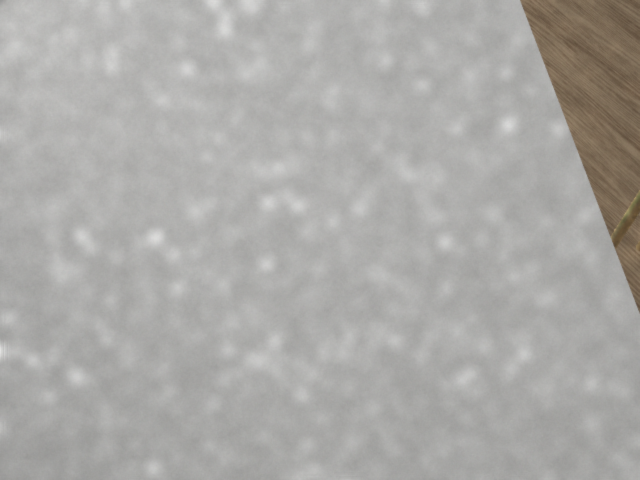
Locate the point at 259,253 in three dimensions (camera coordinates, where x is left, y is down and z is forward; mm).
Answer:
(11, 3, 131)

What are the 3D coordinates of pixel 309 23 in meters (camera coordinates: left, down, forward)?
(0.002, -0.052, 0.165)

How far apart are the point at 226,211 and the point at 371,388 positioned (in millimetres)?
45

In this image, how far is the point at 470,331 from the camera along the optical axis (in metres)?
0.122

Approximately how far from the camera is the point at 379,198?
0.451ft

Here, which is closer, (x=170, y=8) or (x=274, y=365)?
(x=274, y=365)

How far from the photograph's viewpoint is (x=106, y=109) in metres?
0.151

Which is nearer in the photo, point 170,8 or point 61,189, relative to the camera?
point 61,189

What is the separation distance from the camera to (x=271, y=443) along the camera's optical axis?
111mm

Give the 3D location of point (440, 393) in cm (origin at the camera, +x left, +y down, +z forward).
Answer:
(-2.0, 2.6, 11.6)

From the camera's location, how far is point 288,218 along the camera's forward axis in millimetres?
135

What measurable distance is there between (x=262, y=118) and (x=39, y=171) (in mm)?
47

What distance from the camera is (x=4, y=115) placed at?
0.150m

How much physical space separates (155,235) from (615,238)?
0.515 metres

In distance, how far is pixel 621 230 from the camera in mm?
559

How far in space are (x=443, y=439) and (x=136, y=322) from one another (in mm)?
56

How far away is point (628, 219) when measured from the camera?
546 millimetres

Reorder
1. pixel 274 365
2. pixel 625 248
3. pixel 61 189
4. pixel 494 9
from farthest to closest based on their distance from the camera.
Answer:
1. pixel 625 248
2. pixel 494 9
3. pixel 61 189
4. pixel 274 365

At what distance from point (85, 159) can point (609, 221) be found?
677 millimetres

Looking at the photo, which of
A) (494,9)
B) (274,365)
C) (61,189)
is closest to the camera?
(274,365)

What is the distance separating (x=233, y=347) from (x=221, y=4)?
0.091m

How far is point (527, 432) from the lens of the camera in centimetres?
11.2

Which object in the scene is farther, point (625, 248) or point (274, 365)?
point (625, 248)
